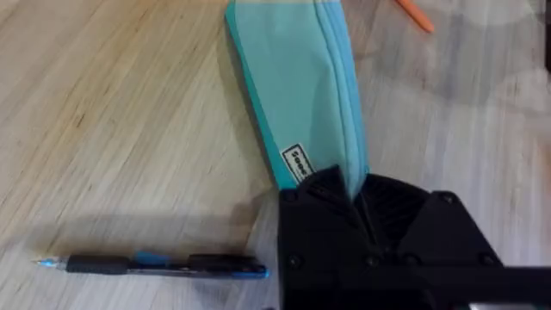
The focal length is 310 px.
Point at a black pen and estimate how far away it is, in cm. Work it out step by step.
Position in the image: (211, 266)
Edges: (35, 262), (265, 267)
Size in the image = √((265 − 35)² + (267 − 262)²) = 230 px
Real size ≈ 14.7 cm
Depth = focal length × real size ÷ size in the image = 310 × 14.7 ÷ 230 = 19.8 cm
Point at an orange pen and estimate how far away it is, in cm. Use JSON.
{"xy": [416, 13], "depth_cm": 36.6}
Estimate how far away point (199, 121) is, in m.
0.26
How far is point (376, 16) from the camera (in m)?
0.36
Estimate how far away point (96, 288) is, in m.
0.20
